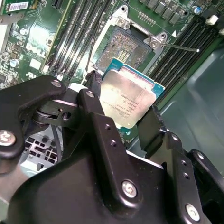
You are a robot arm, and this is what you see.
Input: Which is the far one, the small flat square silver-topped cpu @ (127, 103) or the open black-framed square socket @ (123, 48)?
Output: the open black-framed square socket
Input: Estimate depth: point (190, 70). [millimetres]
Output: 247 millimetres
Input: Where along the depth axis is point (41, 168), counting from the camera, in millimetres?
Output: 245 millimetres
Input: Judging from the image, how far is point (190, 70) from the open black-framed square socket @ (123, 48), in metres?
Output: 0.09 metres
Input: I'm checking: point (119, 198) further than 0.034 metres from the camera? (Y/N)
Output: Y
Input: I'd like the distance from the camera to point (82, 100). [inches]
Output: 4 inches
